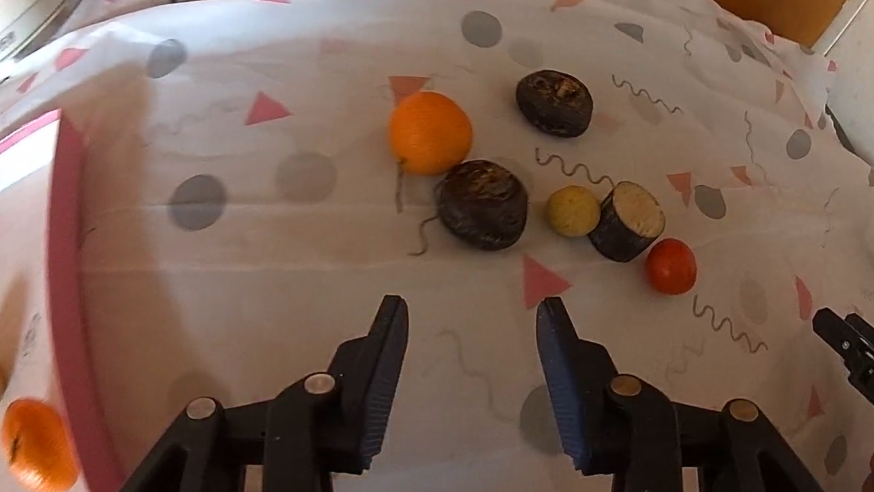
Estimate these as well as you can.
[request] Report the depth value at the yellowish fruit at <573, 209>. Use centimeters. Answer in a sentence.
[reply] Relative to the camera, the yellowish fruit at <573, 209> sits at a depth of 18.9 centimeters.
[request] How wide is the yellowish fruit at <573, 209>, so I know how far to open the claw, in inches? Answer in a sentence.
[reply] The yellowish fruit at <573, 209> is approximately 1.0 inches in width.
